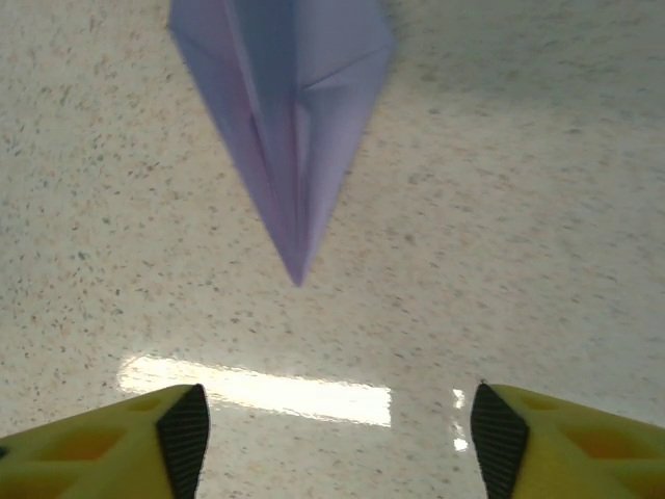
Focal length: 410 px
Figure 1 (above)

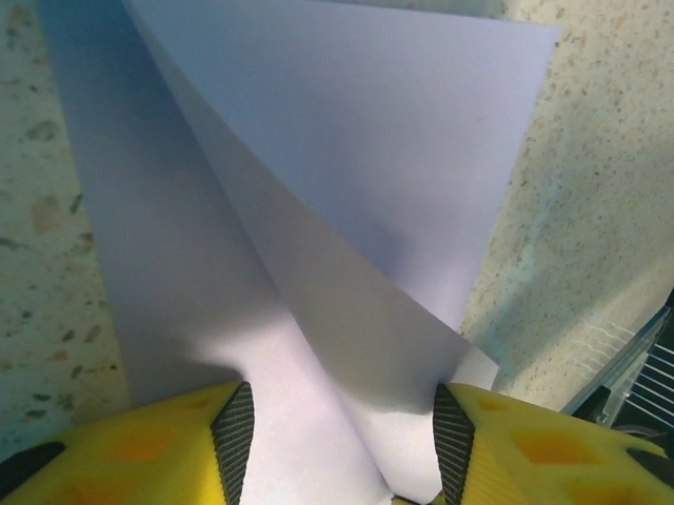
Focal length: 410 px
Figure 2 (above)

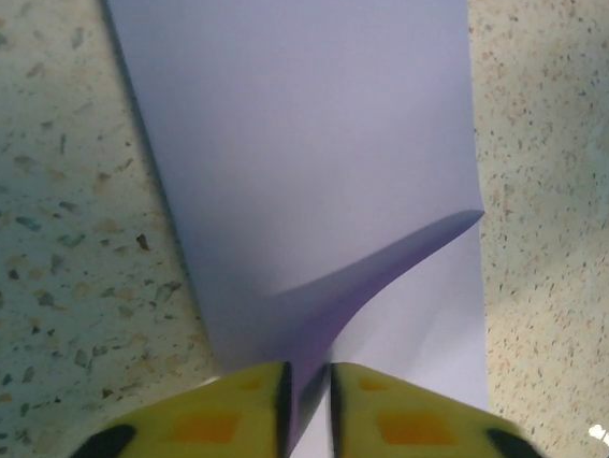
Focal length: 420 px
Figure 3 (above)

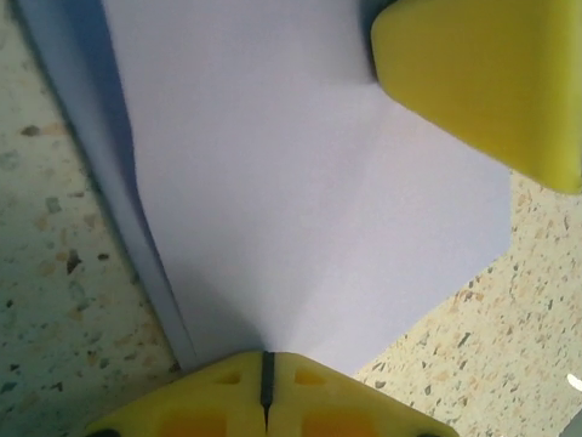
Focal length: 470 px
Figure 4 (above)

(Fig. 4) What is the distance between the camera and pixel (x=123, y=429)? approximately 63 mm
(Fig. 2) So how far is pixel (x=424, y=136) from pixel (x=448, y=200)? approximately 23 mm
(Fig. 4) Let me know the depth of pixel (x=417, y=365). approximately 129 mm
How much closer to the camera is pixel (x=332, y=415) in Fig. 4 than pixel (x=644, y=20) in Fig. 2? 78 mm
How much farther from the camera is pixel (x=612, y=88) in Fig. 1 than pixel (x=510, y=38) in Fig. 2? 105 mm
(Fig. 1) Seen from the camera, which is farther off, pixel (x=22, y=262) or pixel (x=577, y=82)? pixel (x=22, y=262)
